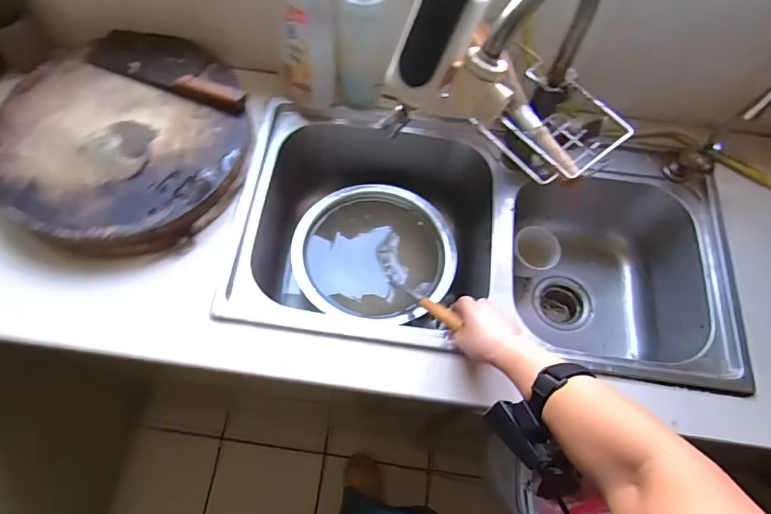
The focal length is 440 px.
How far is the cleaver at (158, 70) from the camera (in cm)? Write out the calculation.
Opposite edges: (91, 43), (246, 98)
Real span ~ 26.8 cm
Apparent span = sqrt((246 - 91)**2 + (98 - 43)**2) = 164 px
Distance from the camera = focal length * real span / apparent span = 440 * 26.8 / 164 = 71.9 cm
